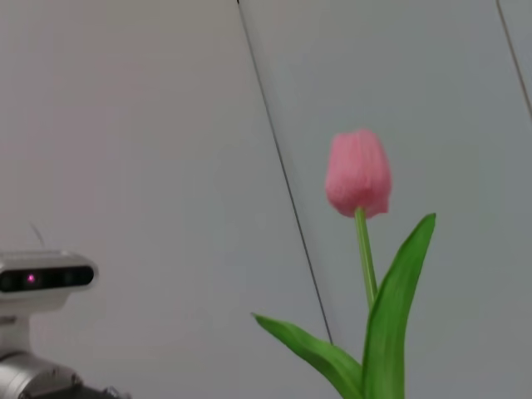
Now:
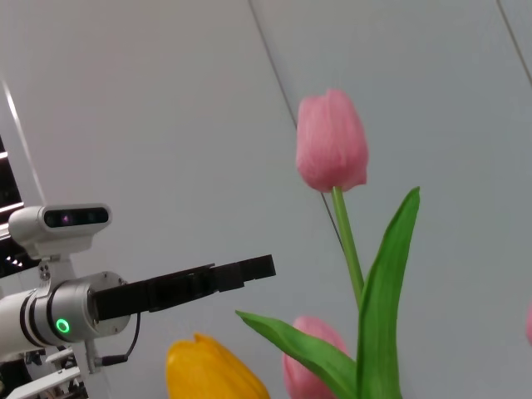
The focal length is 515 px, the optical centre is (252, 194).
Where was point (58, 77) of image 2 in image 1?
[14, 65]
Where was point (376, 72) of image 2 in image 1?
[365, 96]
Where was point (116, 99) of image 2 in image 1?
[78, 95]
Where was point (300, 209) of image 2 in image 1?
[270, 233]
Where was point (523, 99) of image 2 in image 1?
[523, 145]
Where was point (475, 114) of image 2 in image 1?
[469, 154]
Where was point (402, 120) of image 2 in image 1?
[388, 150]
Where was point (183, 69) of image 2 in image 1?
[156, 69]
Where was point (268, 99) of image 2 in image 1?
[246, 110]
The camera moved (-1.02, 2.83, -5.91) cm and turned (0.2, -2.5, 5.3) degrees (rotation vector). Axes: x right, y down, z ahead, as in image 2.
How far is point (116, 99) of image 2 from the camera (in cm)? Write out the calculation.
Same point in image 1: (78, 95)
Lens distortion: small
Without the rotation = (78, 95) rotated by (-0.2, 2.5, -5.3) degrees = (95, 113)
Parallax in x = 95 - 116 = -21 px
Pixels from centre = 95 - 252 = -157 px
Depth = (focal length * move right - pixels from centre * move ahead) / parallax = (515 * (-1.02) - (-157) * (-5.91)) / (-21) = (-525.3 - 927.87) / (-21) = -1453.17 / (-21) = 69.2 cm
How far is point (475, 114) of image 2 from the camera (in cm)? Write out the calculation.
Same point in image 1: (469, 154)
Lens distortion: small
Without the rotation = (469, 154) rotated by (-0.2, 2.5, -5.3) degrees = (491, 134)
Parallax in y = 134 - 114 = 20 px
Pixels from centre = 134 - 194 = -60 px
Depth = (focal length * move down - pixels from centre * move ahead) / parallax = (515 * 2.83 - (-60) * (-5.91)) / 20 = (1457.45 - 354.6) / 20 = 1102.85 / 20 = 55.1 cm
